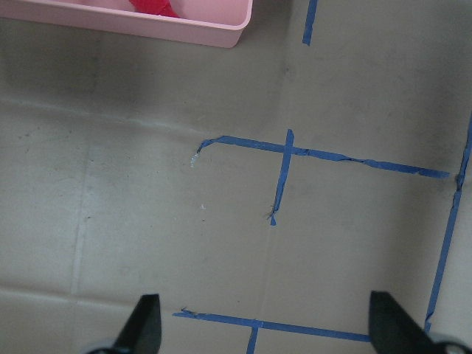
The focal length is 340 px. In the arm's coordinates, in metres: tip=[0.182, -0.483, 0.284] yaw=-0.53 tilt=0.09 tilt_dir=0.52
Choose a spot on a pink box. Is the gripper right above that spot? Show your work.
Pink box: pixel (102, 16)
Going straight down, the gripper lands at: (237, 213)
Gap right in the image ~ -0.139 m
Gap up in the image ~ 0.219 m
Image right, in the arm's axes = (cos(yaw), sin(yaw)) = (cos(-0.53), sin(-0.53)) = (0.863, -0.506)
Image up, in the arm's axes = (-sin(yaw), cos(yaw)) = (0.506, 0.863)
Move = gap right * image right + gap up * image up = -0.139 * (0.863, -0.506) + 0.219 * (0.506, 0.863) = (-0.009, 0.259) m
Goal = tip + move = (0.182, -0.483) + (-0.009, 0.259) = (0.173, -0.224) m
Distance to move = sqrt((-0.009)**2 + 0.259**2) = 0.259 m
Lined up (within 0.02 m)? 0.259 >= 0.02, so no
